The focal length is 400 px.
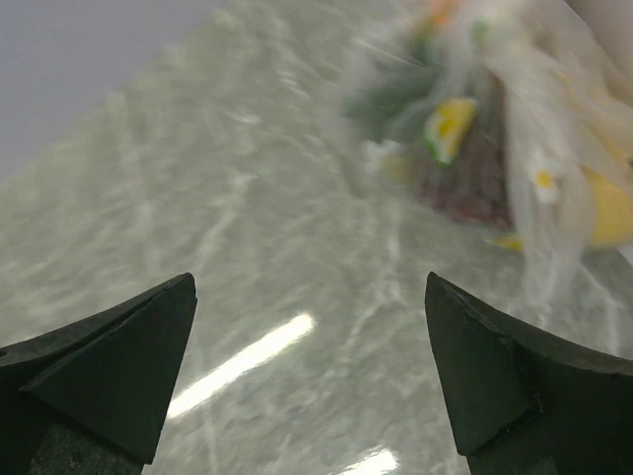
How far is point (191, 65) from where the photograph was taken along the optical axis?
46.2 cm

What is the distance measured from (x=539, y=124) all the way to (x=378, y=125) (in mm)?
110

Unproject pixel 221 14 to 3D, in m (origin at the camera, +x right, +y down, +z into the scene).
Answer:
(-0.110, -0.258, 0.461)

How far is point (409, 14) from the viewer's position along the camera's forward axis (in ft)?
0.962

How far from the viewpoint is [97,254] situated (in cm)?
46.2

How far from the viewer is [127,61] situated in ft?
1.517

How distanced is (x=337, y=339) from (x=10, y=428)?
0.337 metres

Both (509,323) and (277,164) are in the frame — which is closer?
(509,323)

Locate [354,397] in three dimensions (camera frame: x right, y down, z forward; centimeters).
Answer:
(3.6, 15.0, 37.7)

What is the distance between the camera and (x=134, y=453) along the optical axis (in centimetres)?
10.4

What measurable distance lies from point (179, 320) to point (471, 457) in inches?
3.83

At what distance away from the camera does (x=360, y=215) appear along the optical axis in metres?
0.396

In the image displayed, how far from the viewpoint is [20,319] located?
0.476 meters

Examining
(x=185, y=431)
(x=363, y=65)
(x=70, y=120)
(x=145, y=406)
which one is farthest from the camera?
(x=70, y=120)

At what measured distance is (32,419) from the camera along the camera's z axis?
0.225 ft

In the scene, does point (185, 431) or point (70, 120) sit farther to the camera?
point (70, 120)

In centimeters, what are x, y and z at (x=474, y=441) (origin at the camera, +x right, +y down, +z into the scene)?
(4.1, 5.2, 10.1)

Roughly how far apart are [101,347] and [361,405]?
12.89 inches

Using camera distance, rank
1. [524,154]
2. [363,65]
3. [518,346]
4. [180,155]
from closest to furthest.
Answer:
[518,346]
[524,154]
[363,65]
[180,155]

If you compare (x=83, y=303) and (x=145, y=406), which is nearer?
(x=145, y=406)

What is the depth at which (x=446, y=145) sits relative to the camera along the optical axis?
285 millimetres

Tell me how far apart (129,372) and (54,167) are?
0.491 metres

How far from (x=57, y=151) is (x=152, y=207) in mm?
158
